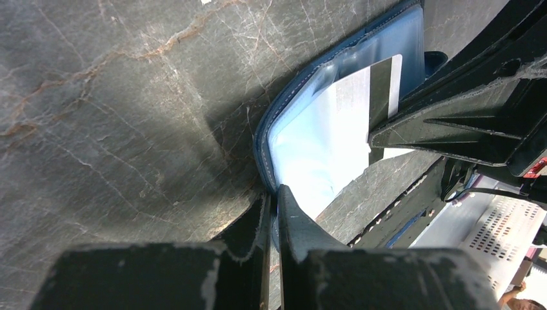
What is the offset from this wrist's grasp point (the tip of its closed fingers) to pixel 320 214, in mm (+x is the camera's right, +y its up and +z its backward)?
(33, -24, -54)

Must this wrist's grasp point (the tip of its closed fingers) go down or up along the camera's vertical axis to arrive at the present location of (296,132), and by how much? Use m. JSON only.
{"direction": "up", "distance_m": 0.031}

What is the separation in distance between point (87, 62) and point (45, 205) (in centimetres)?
4.8

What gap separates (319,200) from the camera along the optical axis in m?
0.185

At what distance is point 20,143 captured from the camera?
0.080 metres

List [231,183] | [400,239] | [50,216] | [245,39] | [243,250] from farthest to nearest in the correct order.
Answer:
[400,239] → [231,183] → [245,39] → [50,216] → [243,250]

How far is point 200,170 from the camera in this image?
12.4 centimetres

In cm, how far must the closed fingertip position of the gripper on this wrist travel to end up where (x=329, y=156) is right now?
4.4

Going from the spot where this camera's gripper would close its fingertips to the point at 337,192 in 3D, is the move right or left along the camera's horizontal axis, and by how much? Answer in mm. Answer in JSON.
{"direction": "right", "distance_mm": 45}

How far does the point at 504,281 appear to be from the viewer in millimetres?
578

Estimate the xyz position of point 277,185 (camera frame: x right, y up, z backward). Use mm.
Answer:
(0, -15, -141)

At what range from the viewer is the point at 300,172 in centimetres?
15.8

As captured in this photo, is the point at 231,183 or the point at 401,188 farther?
the point at 401,188

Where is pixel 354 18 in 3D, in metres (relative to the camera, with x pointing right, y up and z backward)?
(0.041, 0.074, -0.149)

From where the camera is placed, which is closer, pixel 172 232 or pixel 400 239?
pixel 172 232

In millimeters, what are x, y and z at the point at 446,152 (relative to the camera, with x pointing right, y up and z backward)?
(106, 2, -174)

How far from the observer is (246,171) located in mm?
141

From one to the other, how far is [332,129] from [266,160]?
0.156ft

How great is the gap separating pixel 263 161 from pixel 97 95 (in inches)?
2.84

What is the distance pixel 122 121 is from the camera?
0.096m

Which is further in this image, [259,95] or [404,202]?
[404,202]

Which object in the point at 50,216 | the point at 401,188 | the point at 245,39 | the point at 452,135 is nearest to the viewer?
the point at 50,216

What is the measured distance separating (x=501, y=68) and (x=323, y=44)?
0.086 metres

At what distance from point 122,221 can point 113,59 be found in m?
0.061

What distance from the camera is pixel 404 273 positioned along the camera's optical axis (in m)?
0.032

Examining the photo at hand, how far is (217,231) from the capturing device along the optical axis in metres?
0.144

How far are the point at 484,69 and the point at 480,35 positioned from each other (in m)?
0.023
